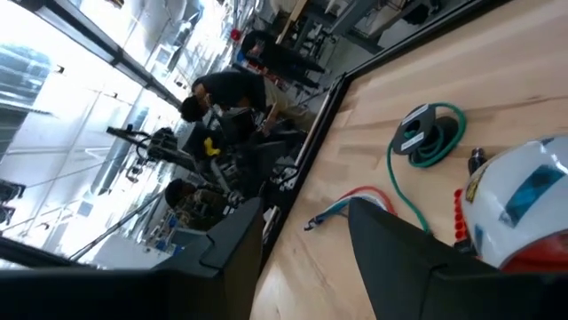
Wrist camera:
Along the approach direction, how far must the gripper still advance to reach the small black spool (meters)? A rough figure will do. 0.22
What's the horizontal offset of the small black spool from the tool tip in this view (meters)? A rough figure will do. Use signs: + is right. 0.14
